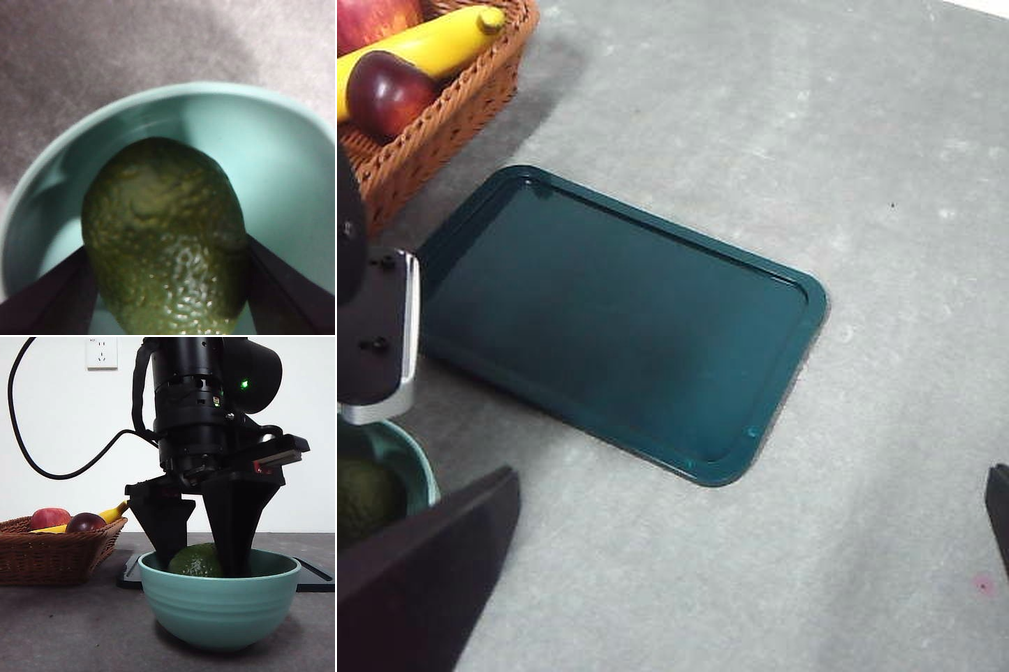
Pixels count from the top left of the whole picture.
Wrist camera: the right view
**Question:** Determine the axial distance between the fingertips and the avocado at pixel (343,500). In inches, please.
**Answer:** That'd be 5.1 inches.

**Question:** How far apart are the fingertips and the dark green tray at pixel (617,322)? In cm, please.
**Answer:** approx 30.6 centimeters

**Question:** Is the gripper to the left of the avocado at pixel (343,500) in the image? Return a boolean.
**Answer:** false

